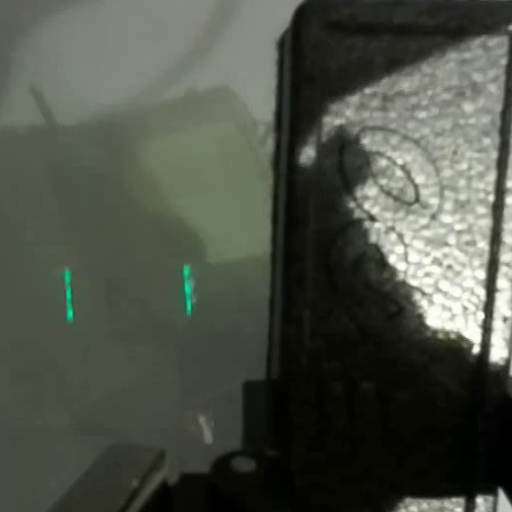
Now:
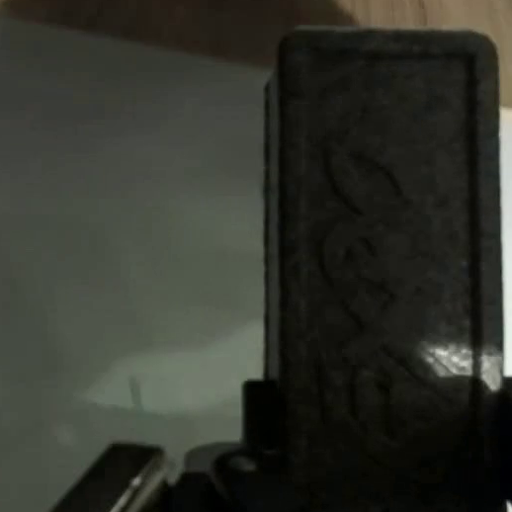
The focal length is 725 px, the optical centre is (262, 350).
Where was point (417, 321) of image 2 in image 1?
moved
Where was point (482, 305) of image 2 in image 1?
moved
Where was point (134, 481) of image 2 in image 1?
on the gripper
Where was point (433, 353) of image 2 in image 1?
moved
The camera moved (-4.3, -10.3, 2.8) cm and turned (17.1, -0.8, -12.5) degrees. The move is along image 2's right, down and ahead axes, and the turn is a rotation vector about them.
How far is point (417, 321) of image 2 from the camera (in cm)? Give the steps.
In image 1: it moved, so can't triangulate
Depth: about 15.1 cm
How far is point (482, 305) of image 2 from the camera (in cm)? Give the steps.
In image 1: it moved, so can't triangulate
Depth: about 15.2 cm
